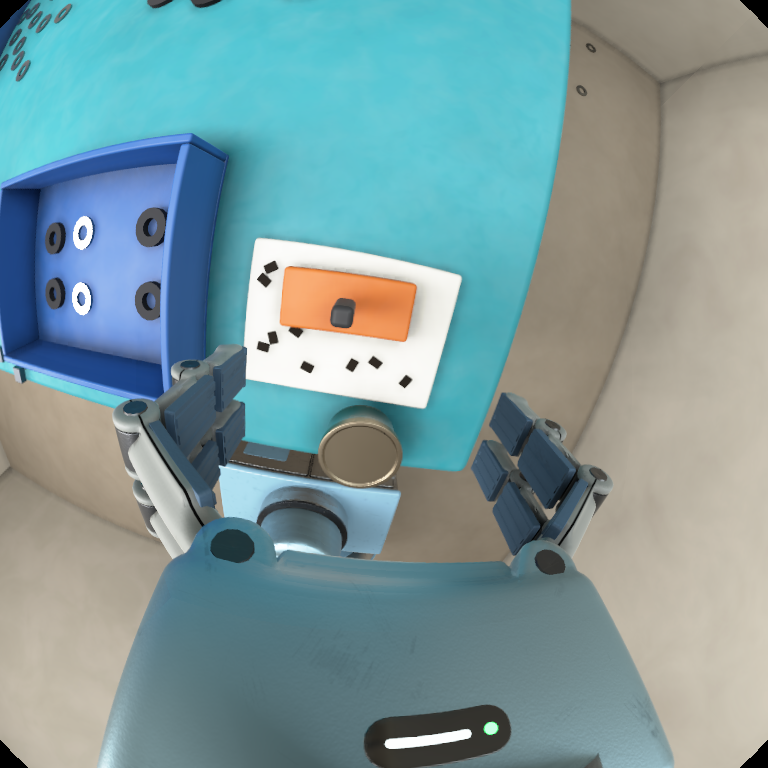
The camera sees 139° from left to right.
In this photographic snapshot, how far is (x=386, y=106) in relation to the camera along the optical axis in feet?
0.774

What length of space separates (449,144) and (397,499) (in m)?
0.630

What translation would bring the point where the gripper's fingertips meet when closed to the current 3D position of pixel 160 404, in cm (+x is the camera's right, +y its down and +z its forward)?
(-6.1, -0.9, -7.0)

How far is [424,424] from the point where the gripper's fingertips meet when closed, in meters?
0.249

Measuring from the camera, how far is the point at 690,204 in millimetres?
704

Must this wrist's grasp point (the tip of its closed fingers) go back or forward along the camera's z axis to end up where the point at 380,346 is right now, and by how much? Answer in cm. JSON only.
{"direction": "forward", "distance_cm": 18.7}

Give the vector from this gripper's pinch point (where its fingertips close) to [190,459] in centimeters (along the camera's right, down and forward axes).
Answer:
(-6.3, 1.2, -5.1)

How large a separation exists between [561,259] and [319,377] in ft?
3.698

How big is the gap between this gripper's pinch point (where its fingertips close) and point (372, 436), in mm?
189

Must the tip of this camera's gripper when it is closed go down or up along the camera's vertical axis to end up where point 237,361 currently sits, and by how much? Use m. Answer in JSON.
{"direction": "up", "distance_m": 0.024}

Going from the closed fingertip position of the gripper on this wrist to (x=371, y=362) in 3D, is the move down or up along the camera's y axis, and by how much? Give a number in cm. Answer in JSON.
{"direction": "up", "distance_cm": 3.8}

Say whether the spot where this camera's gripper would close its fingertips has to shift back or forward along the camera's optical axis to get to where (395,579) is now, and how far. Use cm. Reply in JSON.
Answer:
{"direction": "back", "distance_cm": 10.0}

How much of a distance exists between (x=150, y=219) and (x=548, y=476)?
1.369ft

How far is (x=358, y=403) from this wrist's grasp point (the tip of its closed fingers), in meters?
0.224

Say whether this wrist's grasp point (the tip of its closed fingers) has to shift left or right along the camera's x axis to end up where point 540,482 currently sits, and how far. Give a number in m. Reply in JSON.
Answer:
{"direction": "right", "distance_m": 0.066}

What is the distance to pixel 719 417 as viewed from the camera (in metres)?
0.628

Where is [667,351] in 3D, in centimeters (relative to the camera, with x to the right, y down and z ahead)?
(113.9, -13.1, 90.2)

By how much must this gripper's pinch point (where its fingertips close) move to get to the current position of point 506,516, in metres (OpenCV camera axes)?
(0.059, 0.042, -0.027)

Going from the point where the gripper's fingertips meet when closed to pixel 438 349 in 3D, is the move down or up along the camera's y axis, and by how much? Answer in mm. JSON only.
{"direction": "up", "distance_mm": 52}

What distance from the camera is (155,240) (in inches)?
10.15
